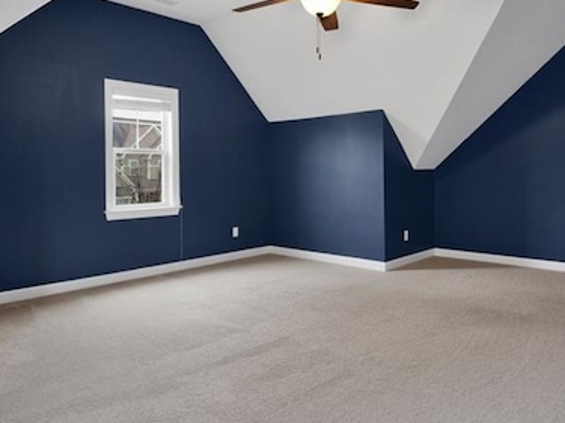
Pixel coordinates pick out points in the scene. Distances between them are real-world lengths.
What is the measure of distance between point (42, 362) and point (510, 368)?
9.30 feet

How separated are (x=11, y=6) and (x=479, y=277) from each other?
15.1ft

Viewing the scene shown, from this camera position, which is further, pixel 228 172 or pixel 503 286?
pixel 228 172

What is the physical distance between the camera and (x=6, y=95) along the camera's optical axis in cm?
468

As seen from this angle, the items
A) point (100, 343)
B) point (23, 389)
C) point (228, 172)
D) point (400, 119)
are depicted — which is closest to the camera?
point (23, 389)

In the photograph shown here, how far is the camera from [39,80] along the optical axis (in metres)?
4.85

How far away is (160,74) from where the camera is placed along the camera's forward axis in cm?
567

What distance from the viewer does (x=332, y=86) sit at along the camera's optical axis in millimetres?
5614

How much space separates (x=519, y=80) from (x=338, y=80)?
79.6 inches

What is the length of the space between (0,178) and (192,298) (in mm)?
2003

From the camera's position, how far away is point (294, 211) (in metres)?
6.64

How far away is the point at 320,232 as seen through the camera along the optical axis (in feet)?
20.8

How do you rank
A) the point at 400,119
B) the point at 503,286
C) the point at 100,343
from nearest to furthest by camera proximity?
the point at 100,343, the point at 503,286, the point at 400,119

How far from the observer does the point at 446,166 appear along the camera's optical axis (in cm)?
616

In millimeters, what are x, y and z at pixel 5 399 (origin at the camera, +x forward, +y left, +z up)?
(2785, 1418, -969)

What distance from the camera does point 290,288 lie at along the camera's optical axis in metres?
4.89

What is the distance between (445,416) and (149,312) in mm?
2709

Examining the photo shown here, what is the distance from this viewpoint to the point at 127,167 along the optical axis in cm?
559

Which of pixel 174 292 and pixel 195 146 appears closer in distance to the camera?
pixel 174 292

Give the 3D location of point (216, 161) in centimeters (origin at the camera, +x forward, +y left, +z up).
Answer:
(626, 81, 63)

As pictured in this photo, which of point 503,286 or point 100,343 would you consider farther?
point 503,286

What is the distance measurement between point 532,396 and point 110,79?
15.7ft

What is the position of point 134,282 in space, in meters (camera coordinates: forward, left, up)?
(5.37, 1.51, -0.73)
